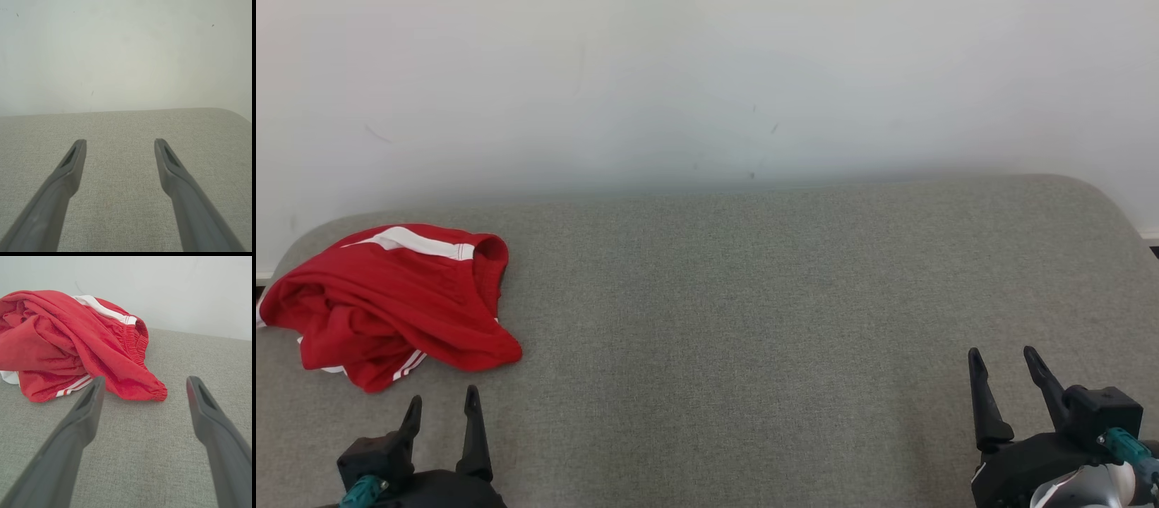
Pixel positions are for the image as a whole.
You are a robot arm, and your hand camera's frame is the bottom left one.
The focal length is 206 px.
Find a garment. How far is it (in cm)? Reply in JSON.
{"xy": [64, 346], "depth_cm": 21.2}
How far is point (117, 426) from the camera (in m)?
0.220
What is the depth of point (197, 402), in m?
0.092
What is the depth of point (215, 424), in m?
0.080
